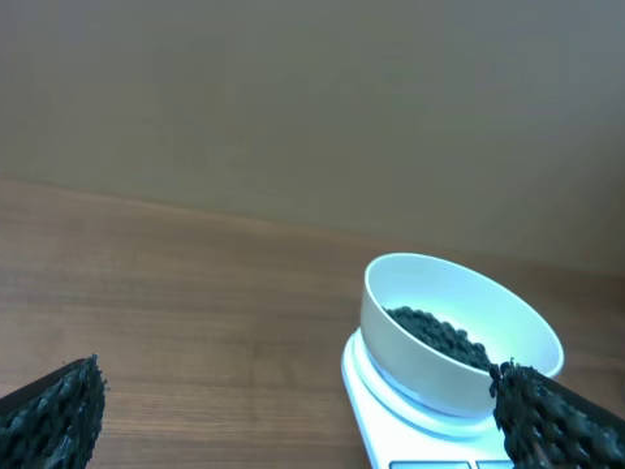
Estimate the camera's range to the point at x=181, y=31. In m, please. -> 0.517 m
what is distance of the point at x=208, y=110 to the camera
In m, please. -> 0.565 m
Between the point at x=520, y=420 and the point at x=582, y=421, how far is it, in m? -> 0.021 m
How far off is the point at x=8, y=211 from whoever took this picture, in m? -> 0.485 m
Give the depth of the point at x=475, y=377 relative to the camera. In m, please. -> 0.282 m
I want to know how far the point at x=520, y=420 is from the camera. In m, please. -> 0.091 m
